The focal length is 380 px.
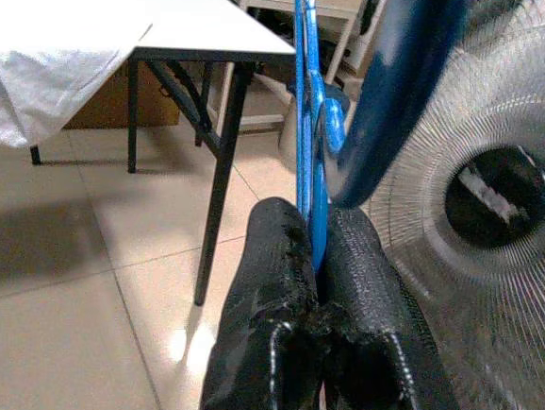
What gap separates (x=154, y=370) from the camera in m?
0.841

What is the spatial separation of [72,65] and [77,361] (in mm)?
648

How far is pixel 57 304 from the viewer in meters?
0.896

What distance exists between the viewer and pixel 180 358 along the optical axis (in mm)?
871

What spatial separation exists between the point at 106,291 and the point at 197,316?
23.1 centimetres

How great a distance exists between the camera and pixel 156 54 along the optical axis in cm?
49.3

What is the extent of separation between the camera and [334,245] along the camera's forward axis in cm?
7.2

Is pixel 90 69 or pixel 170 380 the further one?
pixel 170 380

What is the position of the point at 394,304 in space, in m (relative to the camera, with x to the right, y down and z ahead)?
(0.020, 0.016, 0.061)

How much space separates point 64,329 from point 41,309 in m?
0.076

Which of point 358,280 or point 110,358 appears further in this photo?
point 110,358

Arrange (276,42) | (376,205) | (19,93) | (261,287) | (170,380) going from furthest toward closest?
(170,380), (276,42), (19,93), (376,205), (261,287)

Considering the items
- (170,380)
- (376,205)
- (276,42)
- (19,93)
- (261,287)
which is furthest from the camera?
(170,380)

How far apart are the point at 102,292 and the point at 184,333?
0.227 metres

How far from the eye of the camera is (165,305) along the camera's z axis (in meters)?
0.953

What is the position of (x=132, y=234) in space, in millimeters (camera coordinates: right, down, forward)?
(-396, 84, 1090)

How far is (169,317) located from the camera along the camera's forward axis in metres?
0.931

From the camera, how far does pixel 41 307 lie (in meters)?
0.885

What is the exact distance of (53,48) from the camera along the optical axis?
1.391 feet

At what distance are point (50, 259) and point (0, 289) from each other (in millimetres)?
119

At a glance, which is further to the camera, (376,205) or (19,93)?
(19,93)

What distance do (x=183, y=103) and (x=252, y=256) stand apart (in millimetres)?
762

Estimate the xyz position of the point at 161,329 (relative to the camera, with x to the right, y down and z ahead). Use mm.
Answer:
(-259, 290, 908)
